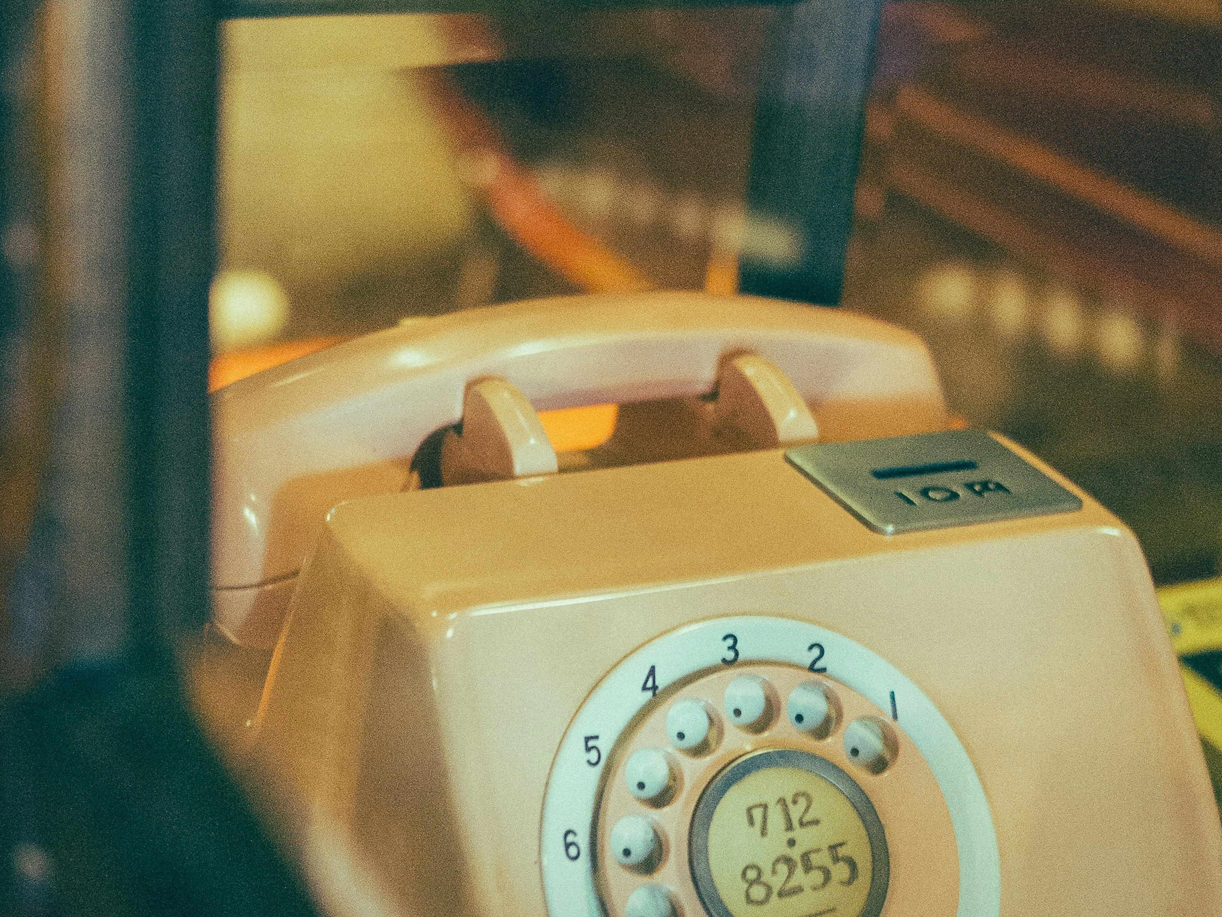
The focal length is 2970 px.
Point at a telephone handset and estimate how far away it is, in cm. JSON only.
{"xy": [547, 365], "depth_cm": 72.3}
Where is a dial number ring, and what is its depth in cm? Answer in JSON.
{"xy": [910, 876], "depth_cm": 66.9}
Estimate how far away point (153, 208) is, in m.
0.395
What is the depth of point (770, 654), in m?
0.667
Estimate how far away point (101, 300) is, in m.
0.396
